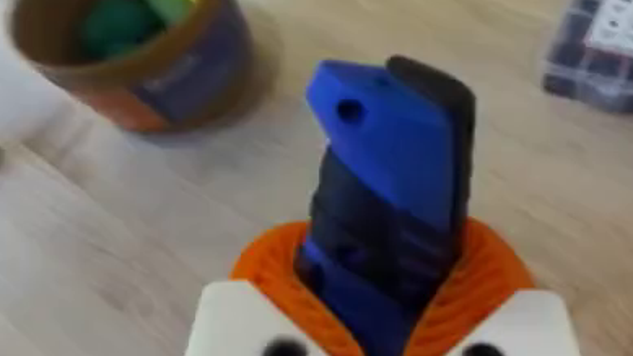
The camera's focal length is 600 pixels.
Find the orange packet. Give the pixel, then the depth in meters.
Orange packet not visible
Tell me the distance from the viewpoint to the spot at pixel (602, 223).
0.326 m
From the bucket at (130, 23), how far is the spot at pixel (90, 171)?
0.109 m
